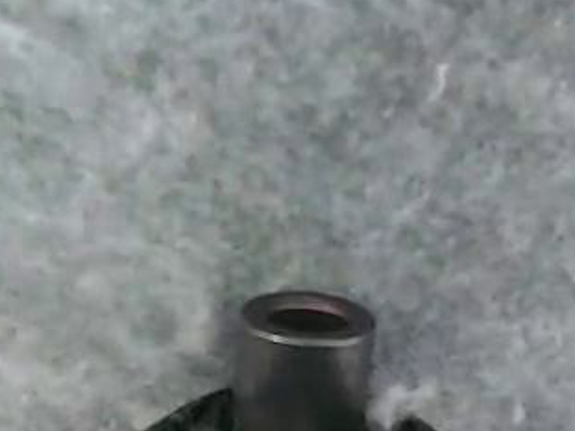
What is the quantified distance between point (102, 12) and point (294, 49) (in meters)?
0.03

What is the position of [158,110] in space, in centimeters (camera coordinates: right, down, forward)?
(-1.7, -1.4, 11.6)

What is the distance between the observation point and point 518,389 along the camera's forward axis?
12.5 cm

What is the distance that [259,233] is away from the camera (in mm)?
119

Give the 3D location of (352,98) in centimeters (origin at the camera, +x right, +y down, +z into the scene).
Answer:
(0.9, -1.6, 11.4)

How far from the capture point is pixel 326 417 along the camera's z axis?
10.5 cm

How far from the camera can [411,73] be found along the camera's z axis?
0.11 metres

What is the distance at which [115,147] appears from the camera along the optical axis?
11.7cm

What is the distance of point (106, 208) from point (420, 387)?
2.10 inches

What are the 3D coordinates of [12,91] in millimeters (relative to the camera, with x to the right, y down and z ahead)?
(-36, -16, 116)

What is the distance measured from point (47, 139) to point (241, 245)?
30mm

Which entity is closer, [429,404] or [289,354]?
[289,354]

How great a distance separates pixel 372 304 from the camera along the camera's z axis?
0.398 feet

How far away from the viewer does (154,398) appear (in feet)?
0.42

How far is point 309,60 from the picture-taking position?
113mm

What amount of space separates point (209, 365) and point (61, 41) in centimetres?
5.0

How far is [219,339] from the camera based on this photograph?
0.12 meters

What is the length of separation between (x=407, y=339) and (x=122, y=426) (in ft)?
0.15
